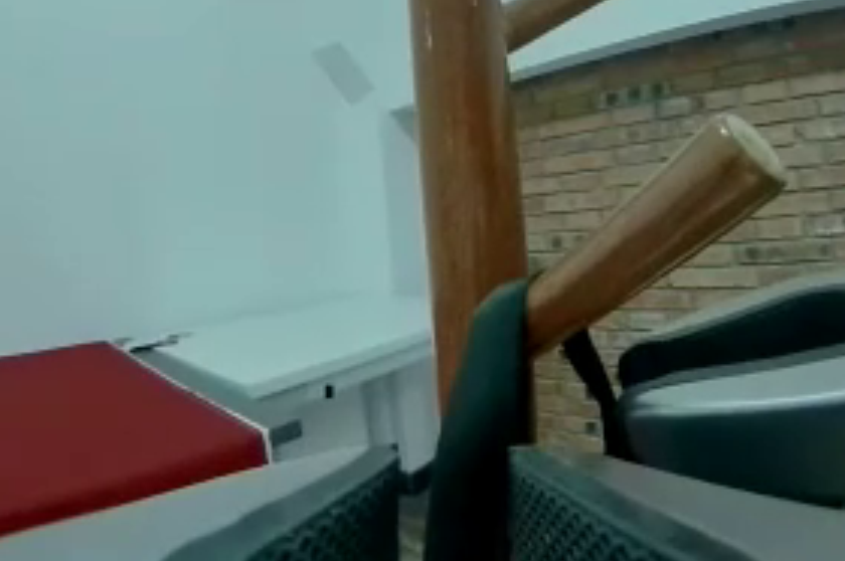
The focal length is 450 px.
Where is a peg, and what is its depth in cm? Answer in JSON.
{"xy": [653, 233], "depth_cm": 7.9}
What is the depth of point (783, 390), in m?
0.09
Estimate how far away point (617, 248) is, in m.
0.10
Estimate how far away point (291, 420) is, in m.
0.50
